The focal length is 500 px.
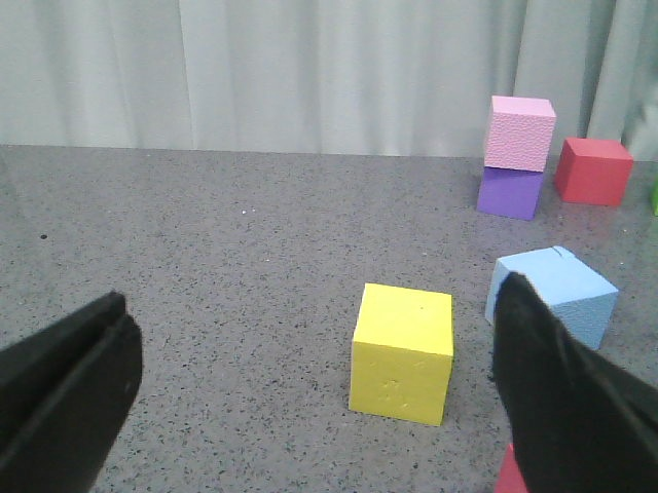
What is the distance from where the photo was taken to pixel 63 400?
7.1 cm

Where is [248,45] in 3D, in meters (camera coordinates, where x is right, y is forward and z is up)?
(-0.107, 0.664, 0.234)

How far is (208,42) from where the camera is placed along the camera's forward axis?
66.4 cm

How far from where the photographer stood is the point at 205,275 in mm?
465

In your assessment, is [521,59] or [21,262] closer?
[21,262]

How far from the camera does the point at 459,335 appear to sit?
1.310 ft

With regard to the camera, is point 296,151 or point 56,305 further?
point 296,151

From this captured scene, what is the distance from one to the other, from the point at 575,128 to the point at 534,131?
0.228 m

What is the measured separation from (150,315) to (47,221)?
8.72 inches

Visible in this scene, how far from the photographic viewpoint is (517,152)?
525mm

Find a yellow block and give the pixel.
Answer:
(401, 352)

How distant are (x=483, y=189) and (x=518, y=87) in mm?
187

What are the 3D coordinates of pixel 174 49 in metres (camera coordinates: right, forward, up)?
(-0.206, 0.670, 0.230)

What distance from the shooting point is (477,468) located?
0.300m

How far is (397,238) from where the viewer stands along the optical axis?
20.71 inches

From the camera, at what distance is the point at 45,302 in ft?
1.412

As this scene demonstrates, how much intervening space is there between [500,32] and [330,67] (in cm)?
22.1

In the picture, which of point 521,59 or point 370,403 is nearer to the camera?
point 370,403
